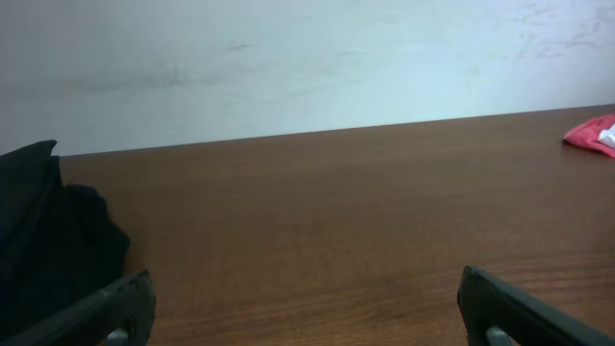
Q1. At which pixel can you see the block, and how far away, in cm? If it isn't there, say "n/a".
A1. n/a

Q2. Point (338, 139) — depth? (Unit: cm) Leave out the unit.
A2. 58.5

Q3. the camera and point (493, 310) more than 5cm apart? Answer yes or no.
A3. Yes

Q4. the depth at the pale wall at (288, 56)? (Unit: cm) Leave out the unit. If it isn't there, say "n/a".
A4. 53.6

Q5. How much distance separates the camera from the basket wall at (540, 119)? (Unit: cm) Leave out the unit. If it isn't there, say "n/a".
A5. n/a

